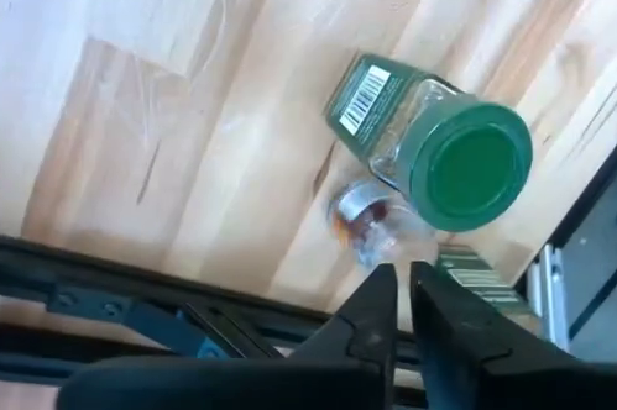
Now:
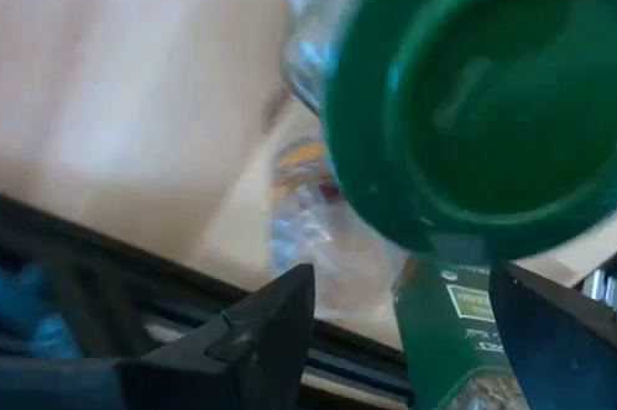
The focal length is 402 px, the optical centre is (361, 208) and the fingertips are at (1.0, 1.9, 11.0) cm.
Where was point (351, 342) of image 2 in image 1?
[410, 339]
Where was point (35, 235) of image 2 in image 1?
[180, 291]
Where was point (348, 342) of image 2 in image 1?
[409, 339]
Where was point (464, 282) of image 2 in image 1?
[460, 266]
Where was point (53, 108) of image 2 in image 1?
[183, 205]
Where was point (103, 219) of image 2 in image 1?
[211, 274]
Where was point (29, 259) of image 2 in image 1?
[177, 308]
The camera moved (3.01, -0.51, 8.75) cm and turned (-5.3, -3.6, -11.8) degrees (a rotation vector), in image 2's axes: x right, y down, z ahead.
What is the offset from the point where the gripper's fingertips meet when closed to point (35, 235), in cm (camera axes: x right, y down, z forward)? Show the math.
In image 1: (180, 291)
Lens distortion: small
With the camera's turn undone = (180, 291) rotated by (5.3, 3.6, 11.8) degrees = (202, 217)
Parallax in x = 202 − 35 = 167 px
Pixels from centre = 202 − 361 = -159 px
Depth = (focal length × move right − pixels from centre × move ahead) ÷ parallax = (402 × 3.01 − (-159) × 8.75) ÷ 167 = (1210.02 − (-1391.25)) ÷ 167 = 2601.27 ÷ 167 = 15.6 cm
Right of the camera ≈ -12.9 cm
Down from the camera ≈ 1.1 cm
From the fingertips = (right, down, depth) − fingertips = (-12.9, 1.1, 15.6) − (1.0, 1.9, 11.0) = (-13.9, -0.8, 4.6) cm
Is that point where the fingertips would close? no
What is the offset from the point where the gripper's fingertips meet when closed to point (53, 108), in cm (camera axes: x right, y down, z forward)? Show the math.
In image 1: (183, 205)
Lens distortion: small
With the camera's turn undone = (183, 205) rotated by (5.3, 3.6, 11.8) degrees = (219, 135)
Parallax in x = 219 − 53 = 166 px
Pixels from centre = 219 − 361 = -142 px
Depth = (focal length × move right − pixels from centre × move ahead) ÷ parallax = (402 × 3.01 − (-142) × 8.75) ÷ 166 = (1210.02 − (-1242.5)) ÷ 166 = 2452.52 ÷ 166 = 14.8 cm
Right of the camera ≈ -11.5 cm
Down from the camera ≈ -3.7 cm
From the fingertips = (right, down, depth) − fingertips = (-11.5, -3.7, 14.8) − (1.0, 1.9, 11.0) = (-12.5, -5.6, 3.8) cm
Is that point where the fingertips would close? no
